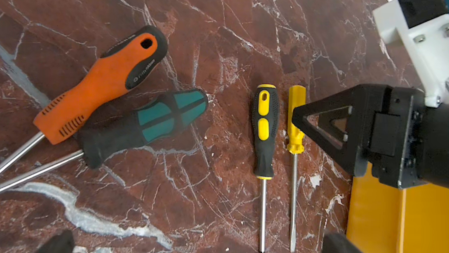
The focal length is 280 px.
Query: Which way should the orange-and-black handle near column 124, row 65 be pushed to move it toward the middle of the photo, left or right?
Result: Right.
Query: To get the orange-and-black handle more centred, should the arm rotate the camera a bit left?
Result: Yes.
